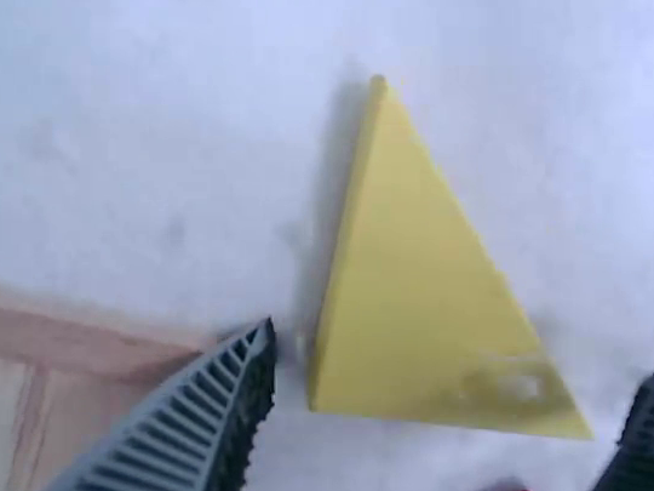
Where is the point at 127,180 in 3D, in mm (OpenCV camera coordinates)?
(-39, -13, 104)

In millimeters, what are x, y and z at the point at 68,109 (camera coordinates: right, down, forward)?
(-48, -25, 99)

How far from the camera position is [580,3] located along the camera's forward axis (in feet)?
0.355

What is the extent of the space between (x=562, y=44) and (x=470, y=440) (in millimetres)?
89

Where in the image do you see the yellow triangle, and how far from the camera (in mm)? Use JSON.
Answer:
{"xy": [424, 301], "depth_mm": 118}

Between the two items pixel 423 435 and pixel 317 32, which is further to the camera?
pixel 423 435

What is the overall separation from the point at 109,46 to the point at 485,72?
0.234 feet

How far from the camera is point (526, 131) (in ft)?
0.373

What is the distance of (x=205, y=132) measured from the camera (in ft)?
0.342

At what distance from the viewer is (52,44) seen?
0.316 feet

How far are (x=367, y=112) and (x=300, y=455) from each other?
0.255ft

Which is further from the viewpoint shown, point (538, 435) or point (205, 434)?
point (538, 435)

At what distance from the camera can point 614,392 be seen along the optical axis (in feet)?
0.439

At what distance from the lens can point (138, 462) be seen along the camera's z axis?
0.265 feet

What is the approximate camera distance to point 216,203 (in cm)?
10.8

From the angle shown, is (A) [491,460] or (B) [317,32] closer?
(B) [317,32]

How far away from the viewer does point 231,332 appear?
0.116 meters
